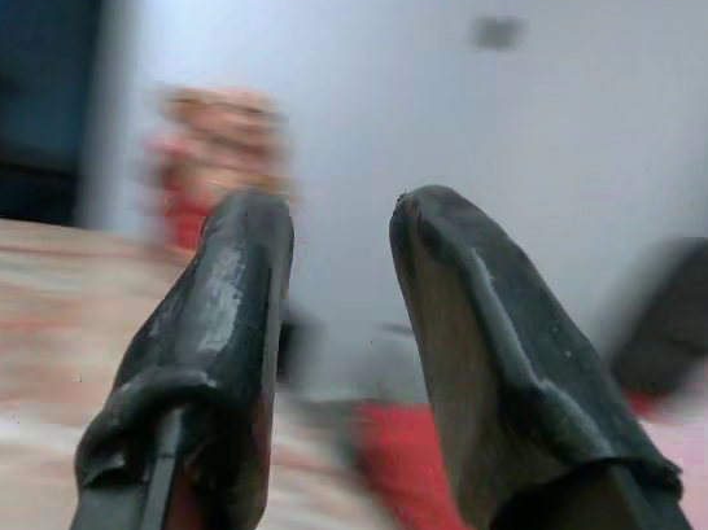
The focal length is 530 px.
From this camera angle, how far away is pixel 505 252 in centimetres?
7.1

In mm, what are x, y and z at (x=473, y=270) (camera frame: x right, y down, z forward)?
(15, 1, 68)

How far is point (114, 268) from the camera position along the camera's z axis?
82.7cm

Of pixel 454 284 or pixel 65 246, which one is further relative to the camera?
pixel 65 246

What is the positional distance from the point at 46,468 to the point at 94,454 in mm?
289

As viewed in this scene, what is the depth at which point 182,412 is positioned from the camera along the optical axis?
0.07 metres

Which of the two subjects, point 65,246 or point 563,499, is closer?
point 563,499

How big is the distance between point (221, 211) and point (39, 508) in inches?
10.53

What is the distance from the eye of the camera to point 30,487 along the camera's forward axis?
0.902 ft

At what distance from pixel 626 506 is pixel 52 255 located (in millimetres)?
912

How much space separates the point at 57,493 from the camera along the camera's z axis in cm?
27.6

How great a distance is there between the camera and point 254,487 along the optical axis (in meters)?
0.07

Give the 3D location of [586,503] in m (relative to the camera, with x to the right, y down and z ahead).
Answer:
(0.030, 0.031, 0.069)

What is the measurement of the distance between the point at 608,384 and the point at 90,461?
0.07 m

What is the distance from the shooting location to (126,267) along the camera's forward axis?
840mm

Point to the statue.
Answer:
[217,162]

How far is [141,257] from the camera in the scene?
2.828ft
